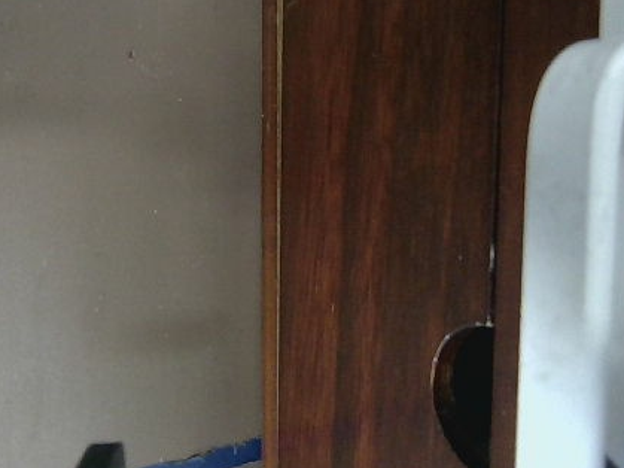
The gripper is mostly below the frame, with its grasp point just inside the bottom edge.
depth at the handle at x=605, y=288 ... 11.1 cm.
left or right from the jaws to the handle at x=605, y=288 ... Right.
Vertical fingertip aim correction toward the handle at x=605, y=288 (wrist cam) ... Up.
